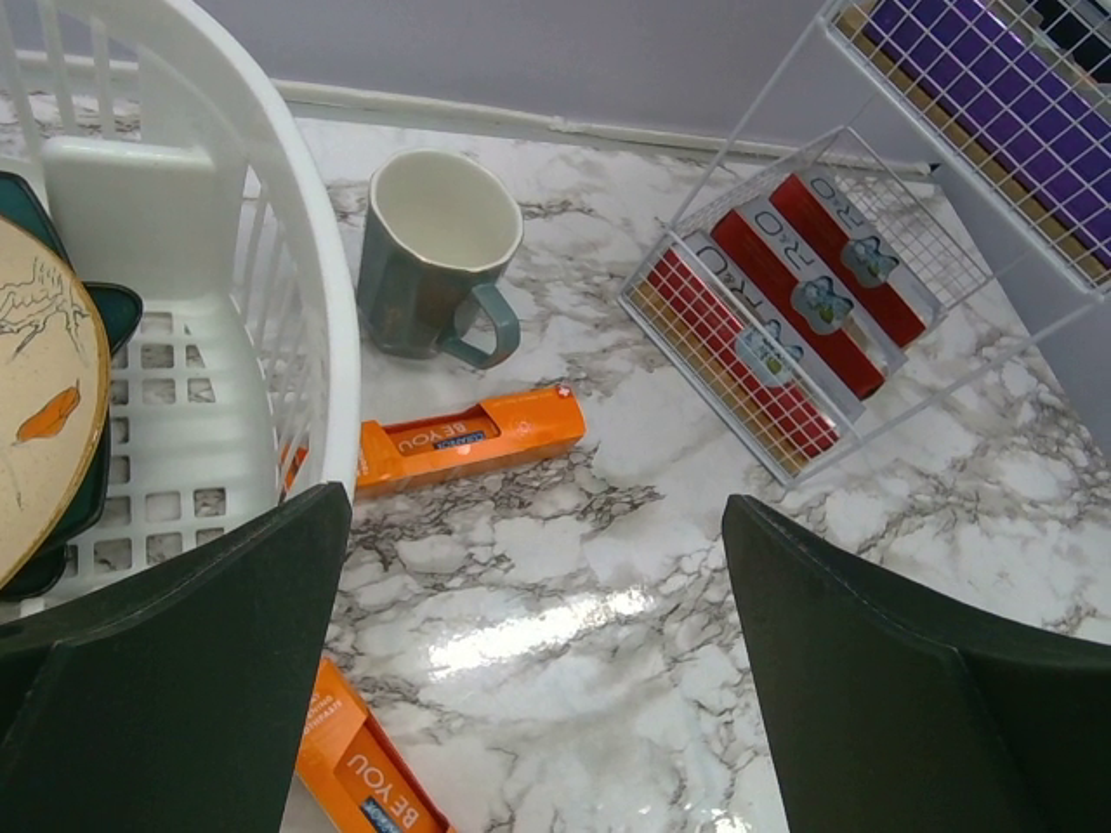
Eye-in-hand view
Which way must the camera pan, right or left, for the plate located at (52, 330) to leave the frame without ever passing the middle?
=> right
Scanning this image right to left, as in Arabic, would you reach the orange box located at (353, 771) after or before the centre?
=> after
